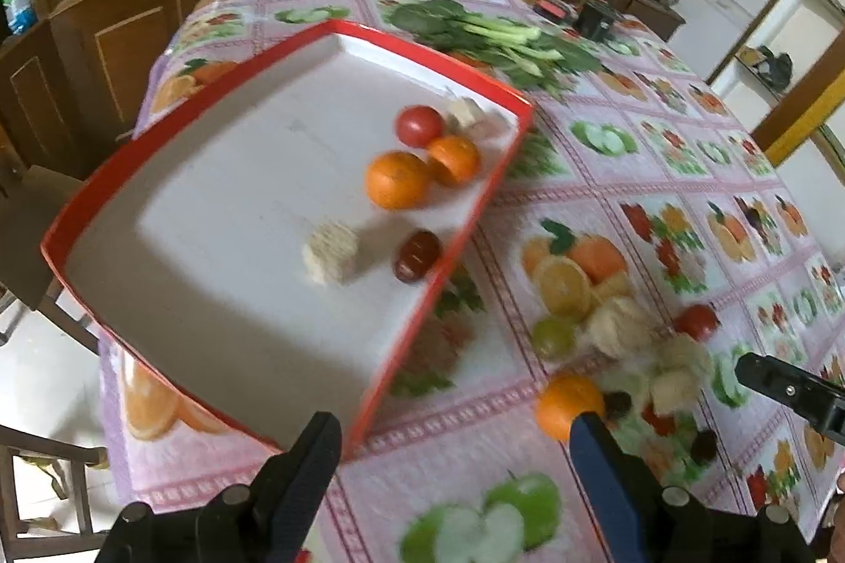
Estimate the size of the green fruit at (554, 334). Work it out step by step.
True size ≈ 2.4 cm
Opposite edges: (548, 360), (559, 317)
Size in the image = sqrt((559 - 548)^2 + (360 - 317)^2) = 44 px
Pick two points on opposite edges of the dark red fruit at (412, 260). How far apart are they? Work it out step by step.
True size ≈ 3.0 cm
Opposite edges: (399, 279), (434, 233)
Size in the image = sqrt((434 - 399)^2 + (279 - 233)^2) = 58 px
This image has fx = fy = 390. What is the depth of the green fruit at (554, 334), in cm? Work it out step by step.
Distance from the camera = focal length * true size / size in the image = 390 * 2.4 / 44 = 21.3 cm
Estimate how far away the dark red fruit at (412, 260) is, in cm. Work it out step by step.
Distance from the camera = focal length * true size / size in the image = 390 * 3.0 / 58 = 20.2 cm
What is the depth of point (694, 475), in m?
0.204
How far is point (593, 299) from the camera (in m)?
0.238
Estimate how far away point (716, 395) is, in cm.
23.6
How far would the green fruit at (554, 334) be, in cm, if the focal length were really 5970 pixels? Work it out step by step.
Distance from the camera = focal length * true size / size in the image = 5970 * 2.4 / 44 = 325.6 cm
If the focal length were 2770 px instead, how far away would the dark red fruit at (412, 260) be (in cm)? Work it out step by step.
Distance from the camera = focal length * true size / size in the image = 2770 * 3.0 / 58 = 143.3 cm
